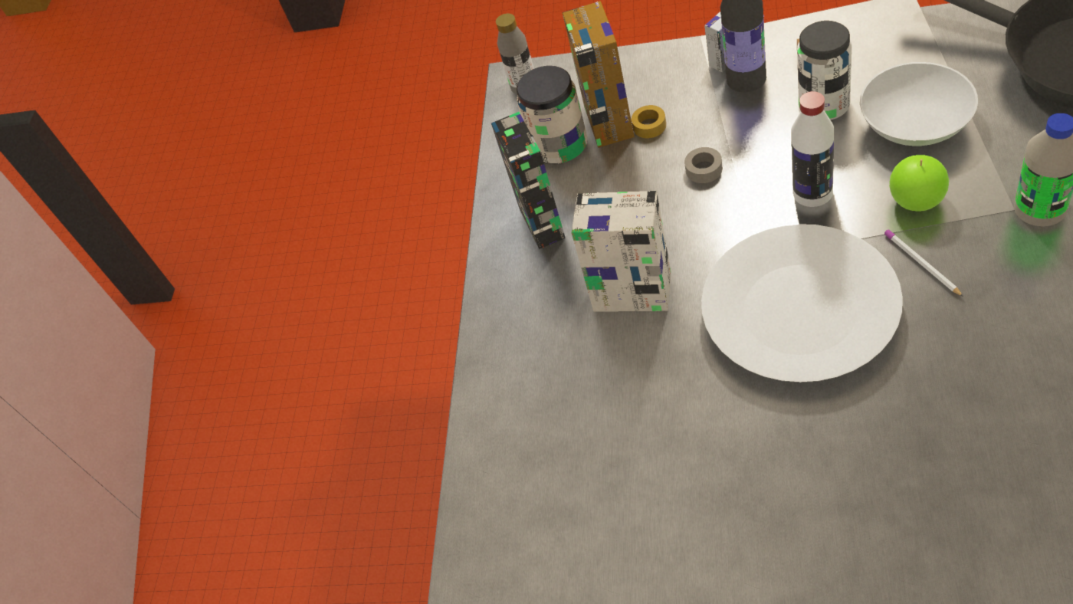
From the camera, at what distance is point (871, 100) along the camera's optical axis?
4.988 feet

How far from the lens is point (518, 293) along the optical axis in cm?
147.7

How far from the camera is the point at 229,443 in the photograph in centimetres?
232.8

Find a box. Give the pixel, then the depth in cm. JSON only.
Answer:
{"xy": [598, 73], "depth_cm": 150.3}

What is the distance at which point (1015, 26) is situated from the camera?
5.034 feet

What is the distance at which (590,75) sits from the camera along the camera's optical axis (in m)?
1.50

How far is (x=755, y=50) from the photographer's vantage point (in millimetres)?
1556

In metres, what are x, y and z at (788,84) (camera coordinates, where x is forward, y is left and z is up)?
(1.607, -0.377, 0.325)

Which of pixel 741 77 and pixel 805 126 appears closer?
pixel 805 126

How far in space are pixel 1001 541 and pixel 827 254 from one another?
1.386 feet

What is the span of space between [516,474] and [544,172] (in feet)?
1.30

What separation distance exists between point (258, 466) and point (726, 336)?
4.209 ft

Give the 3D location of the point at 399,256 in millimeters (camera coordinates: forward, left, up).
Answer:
(2552, 325, 108)

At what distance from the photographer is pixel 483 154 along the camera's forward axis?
165.5cm

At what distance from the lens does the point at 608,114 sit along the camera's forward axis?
5.133 ft

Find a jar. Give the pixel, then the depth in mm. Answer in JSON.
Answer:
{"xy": [825, 65], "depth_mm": 1459}

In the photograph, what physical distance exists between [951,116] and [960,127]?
2.69 inches

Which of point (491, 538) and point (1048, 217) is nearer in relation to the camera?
point (491, 538)
